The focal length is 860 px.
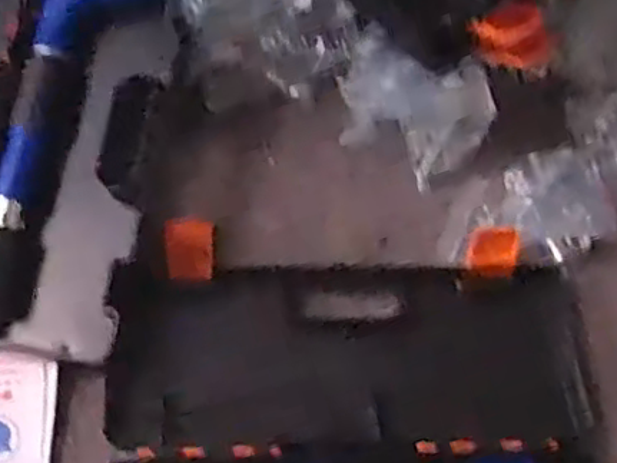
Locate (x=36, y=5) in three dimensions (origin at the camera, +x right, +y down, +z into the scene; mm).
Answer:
(-217, -180, 677)

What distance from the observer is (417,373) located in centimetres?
62.5

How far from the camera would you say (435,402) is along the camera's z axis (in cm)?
61.7

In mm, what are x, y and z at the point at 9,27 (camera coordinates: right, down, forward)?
(-235, -159, 665)

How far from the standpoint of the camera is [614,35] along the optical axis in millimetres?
770

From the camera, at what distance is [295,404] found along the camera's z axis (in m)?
0.60

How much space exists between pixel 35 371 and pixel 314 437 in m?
0.21

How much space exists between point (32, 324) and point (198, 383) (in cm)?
13.2

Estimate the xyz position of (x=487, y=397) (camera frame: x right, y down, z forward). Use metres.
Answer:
(0.127, 0.119, 0.620)

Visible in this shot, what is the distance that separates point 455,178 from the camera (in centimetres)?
71.2

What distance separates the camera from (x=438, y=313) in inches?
25.24

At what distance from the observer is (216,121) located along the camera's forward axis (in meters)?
0.71

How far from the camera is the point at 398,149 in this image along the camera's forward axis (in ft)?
2.35

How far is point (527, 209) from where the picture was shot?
2.281 feet

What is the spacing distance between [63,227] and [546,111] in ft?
1.39

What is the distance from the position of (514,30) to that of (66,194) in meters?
0.35

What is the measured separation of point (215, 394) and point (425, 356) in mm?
156

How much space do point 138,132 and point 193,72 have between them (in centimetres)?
9.8
